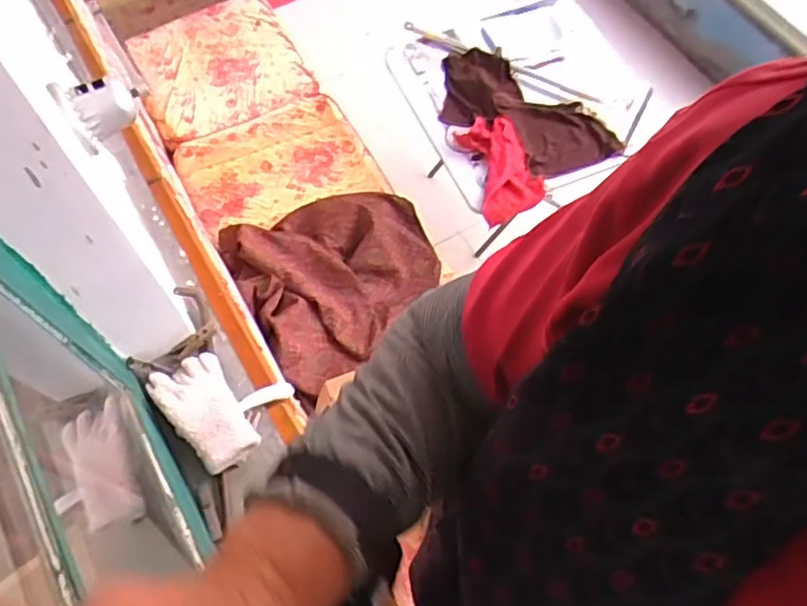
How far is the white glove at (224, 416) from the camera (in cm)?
87.1
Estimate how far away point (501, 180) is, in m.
1.608
